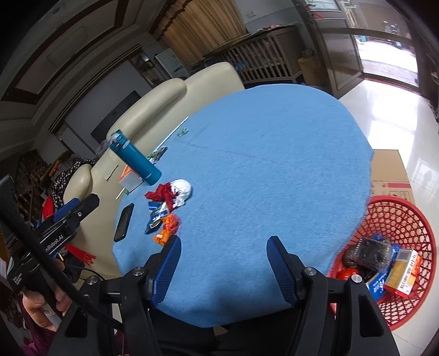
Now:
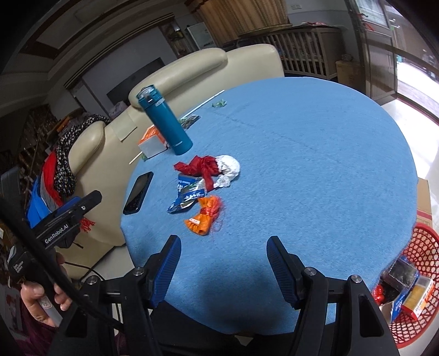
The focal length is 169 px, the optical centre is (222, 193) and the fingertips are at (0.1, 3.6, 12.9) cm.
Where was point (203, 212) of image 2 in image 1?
[164, 227]
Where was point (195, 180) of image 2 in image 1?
[160, 204]
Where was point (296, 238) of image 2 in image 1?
[232, 236]
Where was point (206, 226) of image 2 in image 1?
[166, 238]
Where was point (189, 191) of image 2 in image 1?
[155, 214]
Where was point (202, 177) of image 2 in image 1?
[165, 200]
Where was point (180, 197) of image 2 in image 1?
[150, 220]
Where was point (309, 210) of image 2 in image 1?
[243, 211]
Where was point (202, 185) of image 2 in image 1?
[164, 207]
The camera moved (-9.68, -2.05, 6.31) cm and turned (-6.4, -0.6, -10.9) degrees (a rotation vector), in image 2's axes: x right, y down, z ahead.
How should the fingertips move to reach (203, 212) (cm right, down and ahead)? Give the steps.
In image 1: (164, 227)
Lens distortion: too large to triangulate
Depth by eye: about 28.6 cm
Right of the camera = (x - centre x) * depth / focal length = (203 - 222) * 28.6 / 169 = -3.2 cm
Down from the camera = (y - centre y) * depth / focal length = (212 - 193) * 28.6 / 169 = 3.2 cm
From the fingertips = (right, down, depth) - fingertips = (-3.2, 3.2, 28.6) - (0.1, 3.6, 12.9) = (-3.3, -0.4, 15.7) cm
Between the fingers? no
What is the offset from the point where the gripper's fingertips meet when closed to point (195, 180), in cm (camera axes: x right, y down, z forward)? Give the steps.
In image 1: (160, 204)
Lens distortion: too large to triangulate
Depth by eye: about 35.1 cm
Right of the camera = (x - centre x) * depth / focal length = (195 - 222) * 35.1 / 169 = -5.6 cm
Down from the camera = (y - centre y) * depth / focal length = (180 - 193) * 35.1 / 169 = -2.7 cm
From the fingertips = (right, down, depth) - fingertips = (-5.6, -2.7, 35.1) - (0.1, 3.6, 12.9) = (-5.7, -6.3, 22.2) cm
Between the fingers? no
